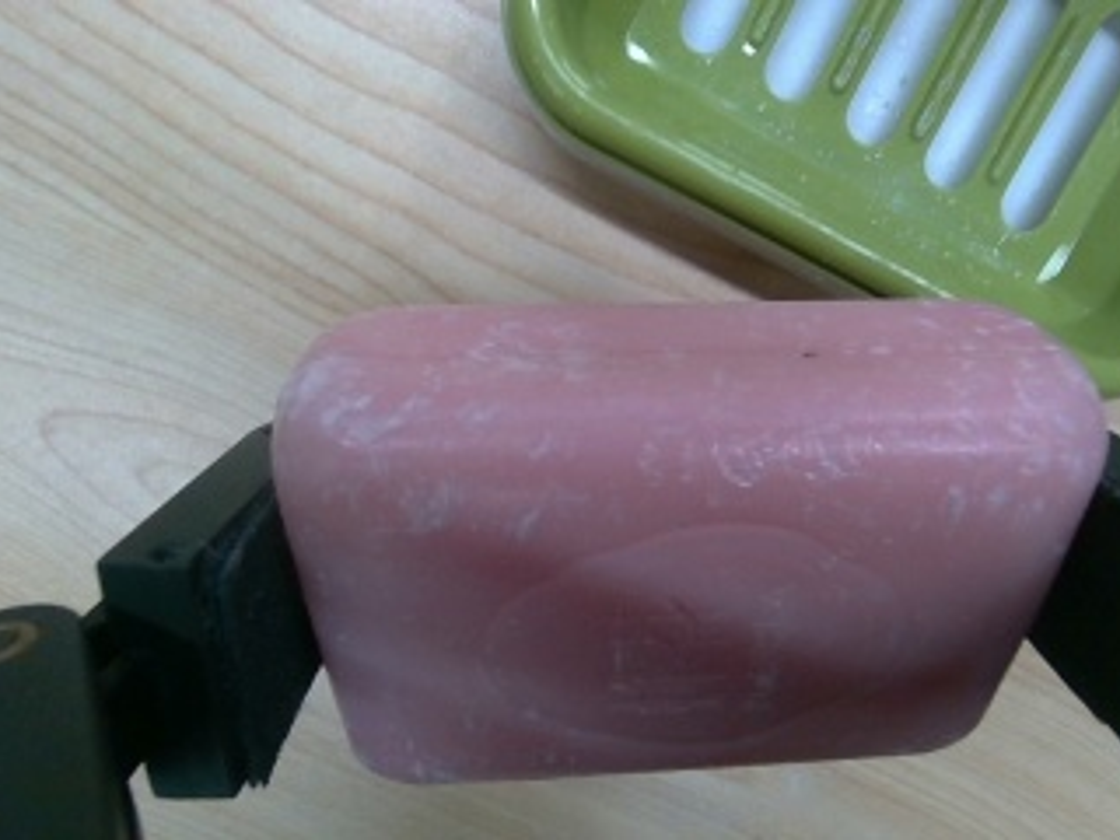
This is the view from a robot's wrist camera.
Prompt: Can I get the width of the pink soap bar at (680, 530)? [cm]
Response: 4.7 cm

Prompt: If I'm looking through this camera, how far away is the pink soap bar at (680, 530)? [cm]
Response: 6.3 cm

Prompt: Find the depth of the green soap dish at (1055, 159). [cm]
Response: 14.4 cm

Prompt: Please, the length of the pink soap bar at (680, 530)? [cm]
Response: 6.9 cm

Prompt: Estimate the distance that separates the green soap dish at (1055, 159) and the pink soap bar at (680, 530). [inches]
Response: 5.0 in

